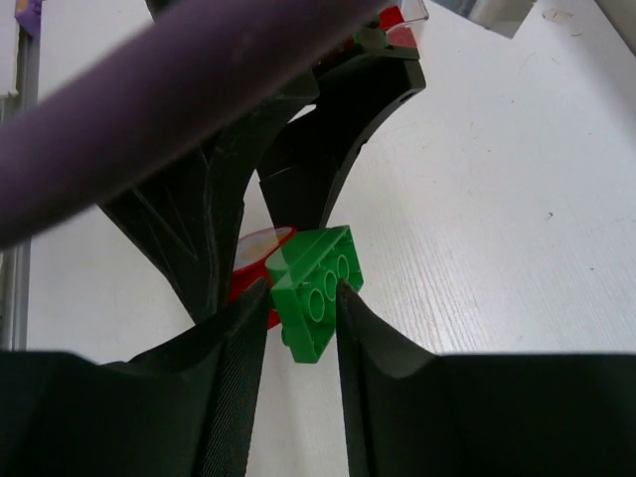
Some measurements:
closest to cam between point (46,275) and point (226,386)?
point (226,386)

Depth of point (486,136) from the viewer?
roughly 41.3 centimeters

does the camera sit more than 6 centimeters from point (187,266)
Return a boolean.
true

Is point (536,27) nearer to the point the photo was taken from than point (340,327)? Return a boolean.
false

What's the range from the camera to point (573,162)?
roughly 39.3 centimeters

If you stretched a string from point (46,275) straight to point (536,27), how long would it be?
roughly 62.0 centimeters

